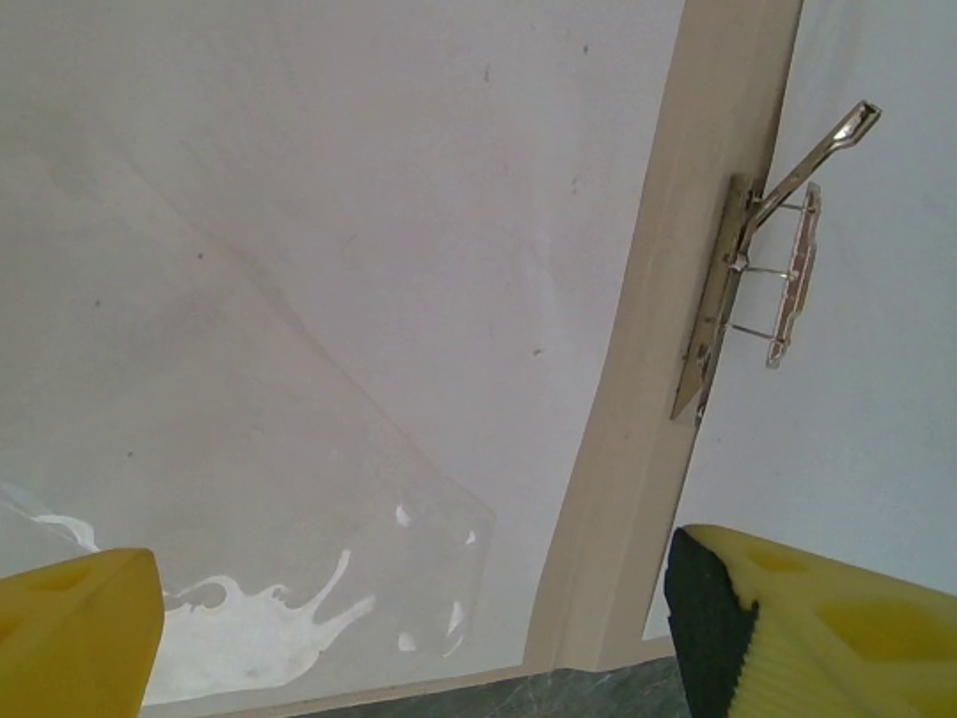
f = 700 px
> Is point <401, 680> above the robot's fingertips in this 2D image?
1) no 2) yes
1
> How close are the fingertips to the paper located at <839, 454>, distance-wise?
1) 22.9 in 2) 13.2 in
2
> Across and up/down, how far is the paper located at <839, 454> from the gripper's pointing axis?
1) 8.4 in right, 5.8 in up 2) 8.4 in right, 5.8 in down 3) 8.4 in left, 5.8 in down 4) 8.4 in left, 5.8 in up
2
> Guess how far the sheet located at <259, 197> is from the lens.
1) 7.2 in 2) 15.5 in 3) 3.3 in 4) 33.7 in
1
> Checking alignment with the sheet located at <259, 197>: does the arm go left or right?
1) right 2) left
2
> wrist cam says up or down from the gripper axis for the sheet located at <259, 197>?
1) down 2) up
2
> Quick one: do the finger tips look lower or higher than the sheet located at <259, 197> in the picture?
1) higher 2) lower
2
